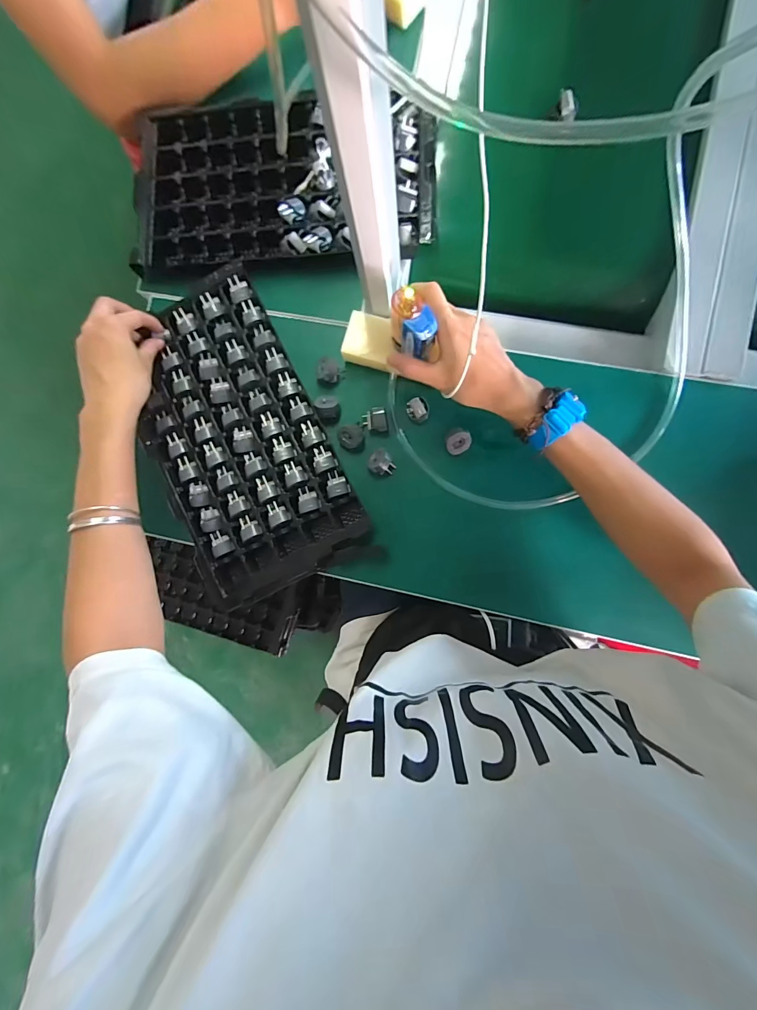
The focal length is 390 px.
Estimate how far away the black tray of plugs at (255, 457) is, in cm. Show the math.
Opposite edges: (172, 306), (305, 577)
True span ≈ 35.4 cm
Apparent span = √((305 − 172)² + (577 − 306)²) = 302 px
Depth = focal length × true span ÷ apparent span = 390 × 35.4 ÷ 302 = 45.7 cm
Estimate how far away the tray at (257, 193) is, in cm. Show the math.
Opposite edges: (133, 197), (437, 171)
True span ≈ 35.1 cm
Apparent span = √((437 − 133)² + (197 − 171)²) = 305 px
Depth = focal length × true span ÷ apparent span = 390 × 35.1 ÷ 305 = 44.9 cm
